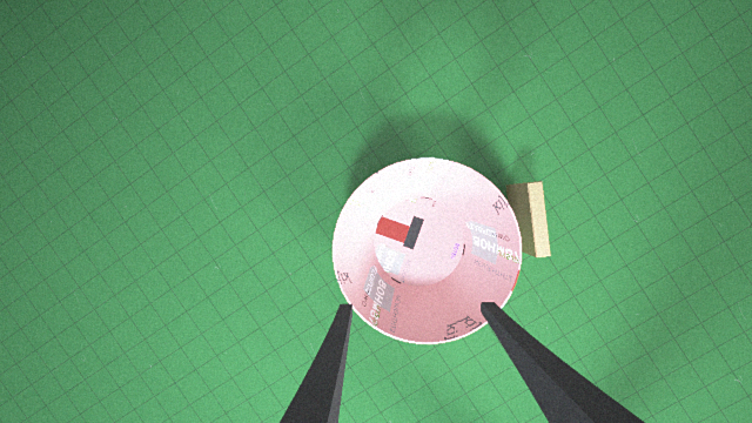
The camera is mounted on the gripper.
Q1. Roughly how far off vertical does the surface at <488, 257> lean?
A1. 32°

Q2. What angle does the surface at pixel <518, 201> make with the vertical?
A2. 0°

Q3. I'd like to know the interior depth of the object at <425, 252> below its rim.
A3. 5.2 cm

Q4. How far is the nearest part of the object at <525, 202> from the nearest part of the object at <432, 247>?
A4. 2.4 cm

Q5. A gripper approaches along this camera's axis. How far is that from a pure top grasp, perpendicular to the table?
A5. 4°

